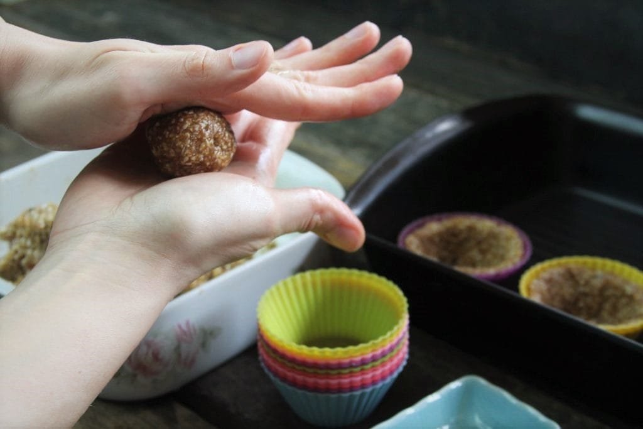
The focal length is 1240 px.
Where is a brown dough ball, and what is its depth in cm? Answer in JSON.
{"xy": [191, 141], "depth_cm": 50.0}
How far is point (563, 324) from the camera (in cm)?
52.0
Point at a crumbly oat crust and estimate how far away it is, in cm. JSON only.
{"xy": [467, 244], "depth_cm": 67.0}
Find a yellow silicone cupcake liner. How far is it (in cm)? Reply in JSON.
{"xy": [331, 313], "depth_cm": 57.0}
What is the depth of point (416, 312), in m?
0.589
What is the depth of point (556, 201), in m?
0.725
